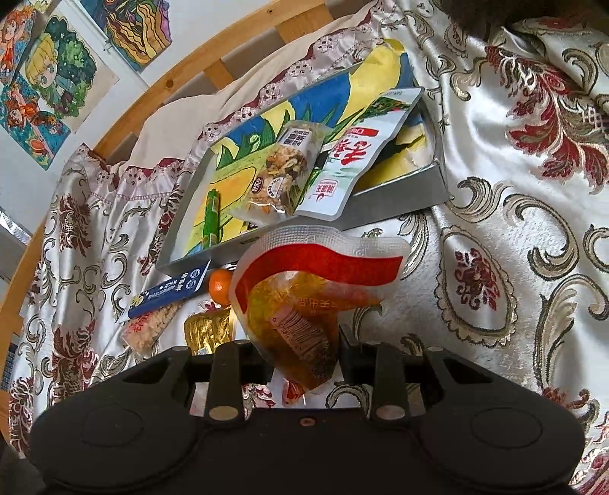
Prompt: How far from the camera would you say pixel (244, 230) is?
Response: 31.0 centimeters

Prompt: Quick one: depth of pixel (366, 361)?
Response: 9.2 centimeters

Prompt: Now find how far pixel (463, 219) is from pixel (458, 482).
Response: 18.8 centimeters

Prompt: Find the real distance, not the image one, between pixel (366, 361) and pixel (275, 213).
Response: 17.5 centimeters

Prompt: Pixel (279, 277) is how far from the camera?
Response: 8.7 centimeters

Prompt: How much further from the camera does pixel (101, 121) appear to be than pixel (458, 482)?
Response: 56.4 centimeters

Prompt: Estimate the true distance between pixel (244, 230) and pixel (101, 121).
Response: 72.1 centimeters

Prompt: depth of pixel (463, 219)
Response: 18.4 centimeters

